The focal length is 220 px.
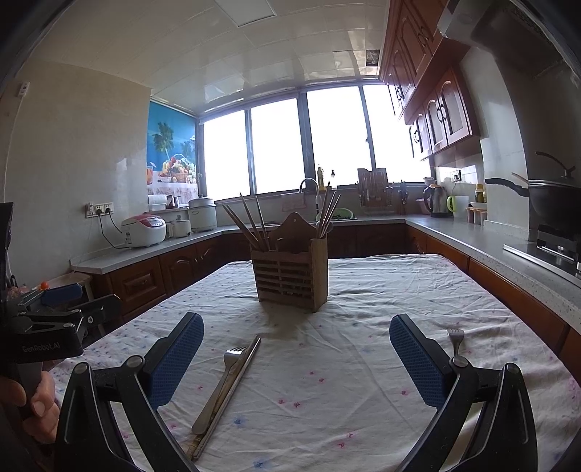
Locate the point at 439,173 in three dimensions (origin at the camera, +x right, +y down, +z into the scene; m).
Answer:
(1.428, -0.749, 1.782)

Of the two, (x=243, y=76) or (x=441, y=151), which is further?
(x=243, y=76)

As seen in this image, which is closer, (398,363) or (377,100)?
(398,363)

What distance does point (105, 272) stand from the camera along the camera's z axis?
75.9 cm

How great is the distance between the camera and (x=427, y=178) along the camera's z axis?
1.830m

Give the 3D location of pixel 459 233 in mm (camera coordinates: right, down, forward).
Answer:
(677, -65, 741)

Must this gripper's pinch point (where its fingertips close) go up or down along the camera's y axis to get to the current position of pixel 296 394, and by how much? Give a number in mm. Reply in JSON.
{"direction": "down", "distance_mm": 126}

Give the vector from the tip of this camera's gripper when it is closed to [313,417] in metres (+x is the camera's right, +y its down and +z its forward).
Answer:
(0.017, 0.132, 0.048)

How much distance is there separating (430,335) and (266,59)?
221.7cm

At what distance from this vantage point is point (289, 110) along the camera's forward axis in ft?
7.125

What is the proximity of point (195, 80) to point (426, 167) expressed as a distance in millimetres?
2481

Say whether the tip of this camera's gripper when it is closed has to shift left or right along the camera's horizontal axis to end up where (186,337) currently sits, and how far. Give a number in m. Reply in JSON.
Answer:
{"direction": "left", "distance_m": 0.051}

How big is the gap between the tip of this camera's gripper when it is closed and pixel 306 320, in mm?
270

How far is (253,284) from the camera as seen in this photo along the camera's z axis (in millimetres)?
596

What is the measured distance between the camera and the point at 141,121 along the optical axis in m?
1.390

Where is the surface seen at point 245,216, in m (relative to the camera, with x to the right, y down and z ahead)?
(-0.537, -0.358, 2.371)

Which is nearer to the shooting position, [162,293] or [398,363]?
[398,363]

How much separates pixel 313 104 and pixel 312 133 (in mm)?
366

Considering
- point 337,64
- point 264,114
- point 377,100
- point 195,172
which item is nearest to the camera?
point 337,64

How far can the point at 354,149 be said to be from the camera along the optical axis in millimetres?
2097

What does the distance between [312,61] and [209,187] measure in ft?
6.222

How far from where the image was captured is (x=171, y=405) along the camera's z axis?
183 millimetres

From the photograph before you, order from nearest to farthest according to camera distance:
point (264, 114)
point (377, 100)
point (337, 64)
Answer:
point (337, 64) < point (377, 100) < point (264, 114)

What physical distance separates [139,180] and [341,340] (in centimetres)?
195.2

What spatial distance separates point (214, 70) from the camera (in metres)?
1.469

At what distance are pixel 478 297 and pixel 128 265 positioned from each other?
1.349 meters

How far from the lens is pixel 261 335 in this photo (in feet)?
1.137
